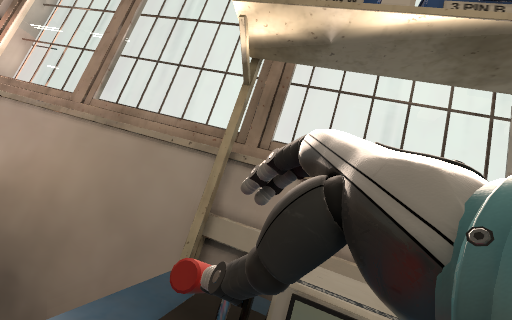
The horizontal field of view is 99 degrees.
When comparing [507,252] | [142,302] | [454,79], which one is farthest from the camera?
[454,79]

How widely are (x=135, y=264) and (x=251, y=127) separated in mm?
600

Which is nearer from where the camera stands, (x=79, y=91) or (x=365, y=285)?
(x=365, y=285)

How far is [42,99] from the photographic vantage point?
41.03 inches

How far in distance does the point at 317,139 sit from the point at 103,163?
0.961 meters

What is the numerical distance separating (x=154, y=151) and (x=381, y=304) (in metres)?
0.787

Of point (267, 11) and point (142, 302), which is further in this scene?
point (267, 11)

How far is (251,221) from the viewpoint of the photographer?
0.691m

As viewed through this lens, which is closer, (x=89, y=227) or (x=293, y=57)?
(x=293, y=57)

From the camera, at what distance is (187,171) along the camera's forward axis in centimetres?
77.6

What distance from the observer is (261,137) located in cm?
79.9

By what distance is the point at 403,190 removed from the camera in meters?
0.060

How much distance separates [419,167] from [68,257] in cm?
106.0

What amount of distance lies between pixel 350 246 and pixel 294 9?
60.3cm

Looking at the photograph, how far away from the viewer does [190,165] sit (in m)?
0.780

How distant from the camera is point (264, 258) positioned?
0.092 meters

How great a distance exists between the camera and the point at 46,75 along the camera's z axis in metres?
2.381

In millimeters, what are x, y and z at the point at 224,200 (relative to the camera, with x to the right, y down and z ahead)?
(-103, 132, 724)

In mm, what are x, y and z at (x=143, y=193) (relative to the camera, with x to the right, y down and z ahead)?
(-399, 119, 787)

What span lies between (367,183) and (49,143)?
1.249m

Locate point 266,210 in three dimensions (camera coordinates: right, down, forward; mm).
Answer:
(33, 157, 690)

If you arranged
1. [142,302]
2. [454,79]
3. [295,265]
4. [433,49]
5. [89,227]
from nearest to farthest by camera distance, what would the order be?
[295,265]
[142,302]
[433,49]
[454,79]
[89,227]

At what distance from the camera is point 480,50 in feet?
1.594
